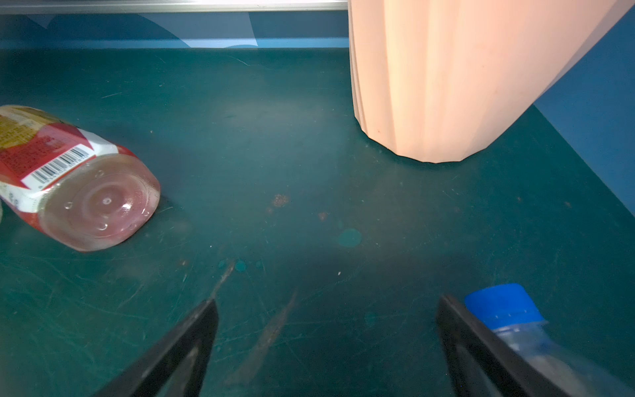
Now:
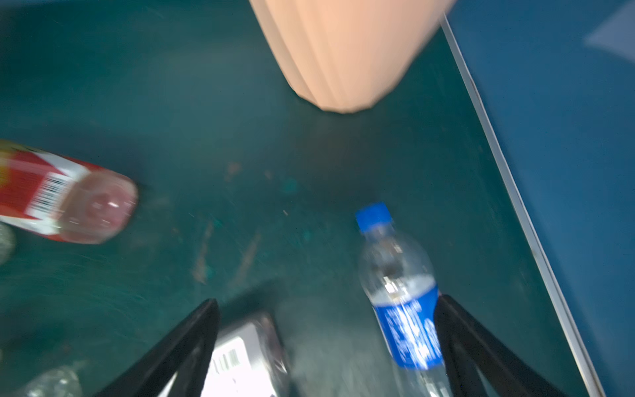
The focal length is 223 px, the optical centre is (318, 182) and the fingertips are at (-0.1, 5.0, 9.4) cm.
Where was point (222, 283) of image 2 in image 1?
[220, 368]
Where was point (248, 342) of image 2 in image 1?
out of view
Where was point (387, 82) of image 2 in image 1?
[492, 131]
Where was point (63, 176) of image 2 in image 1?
[90, 150]
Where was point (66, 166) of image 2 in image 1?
[99, 143]
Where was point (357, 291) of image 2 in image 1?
out of view
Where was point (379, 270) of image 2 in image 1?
out of view
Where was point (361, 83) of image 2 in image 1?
[468, 119]
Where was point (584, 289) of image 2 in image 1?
out of view
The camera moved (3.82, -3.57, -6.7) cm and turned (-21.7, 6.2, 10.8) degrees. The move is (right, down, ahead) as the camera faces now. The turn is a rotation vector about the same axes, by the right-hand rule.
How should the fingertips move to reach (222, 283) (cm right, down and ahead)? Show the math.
In image 1: (220, 368)
Lens distortion: small, but non-square pixels can throw off triangulation
Depth ≈ 22.6 cm
Right of the camera ≈ -9.8 cm
Down from the camera ≈ 9.6 cm
From the fingertips = (right, down, depth) − fingertips = (-9.8, 9.6, 22.6) − (-0.1, 5.0, 9.4) = (-9.7, 4.6, 13.2) cm
Between the fingers? no
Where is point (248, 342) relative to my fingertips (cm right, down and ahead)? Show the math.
In image 1: out of view, so can't triangulate
Depth ≈ 18.0 cm
Right of the camera ≈ -5.7 cm
Down from the camera ≈ 12.2 cm
From the fingertips = (right, down, depth) − fingertips = (-5.7, 12.2, 18.0) − (-0.1, 5.0, 9.4) = (-5.6, 7.2, 8.6) cm
Between the fingers? no
